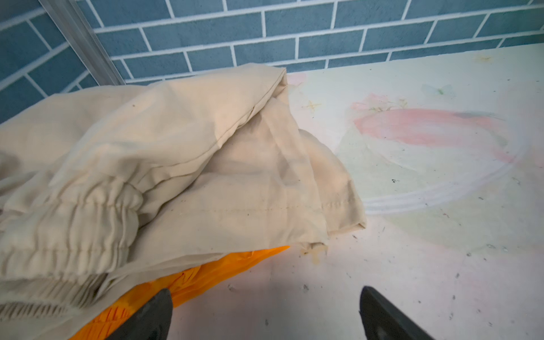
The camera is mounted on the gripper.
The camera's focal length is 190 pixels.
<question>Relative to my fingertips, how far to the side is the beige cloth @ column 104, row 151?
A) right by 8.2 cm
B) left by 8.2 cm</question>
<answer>B) left by 8.2 cm</answer>
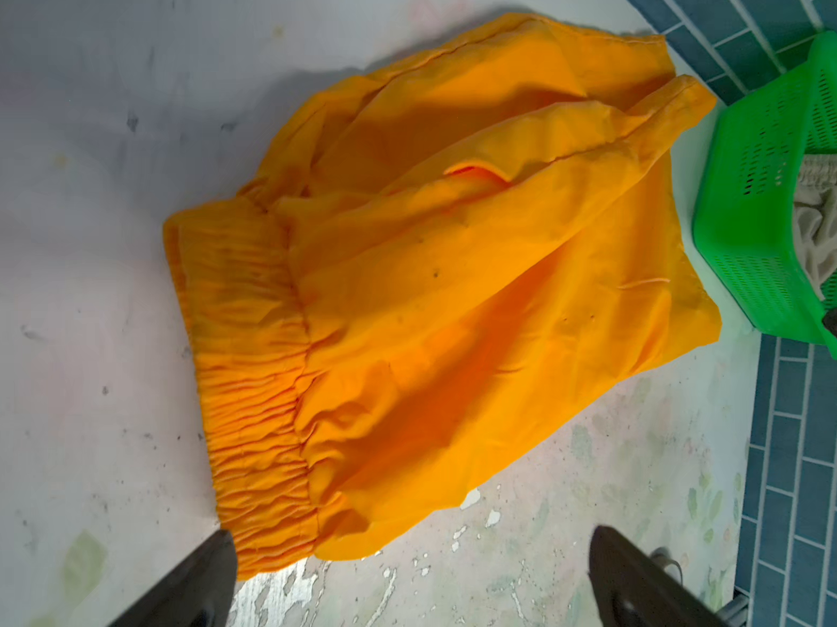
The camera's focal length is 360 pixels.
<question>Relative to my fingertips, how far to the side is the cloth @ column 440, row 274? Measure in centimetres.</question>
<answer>Right by 1.6 cm</answer>
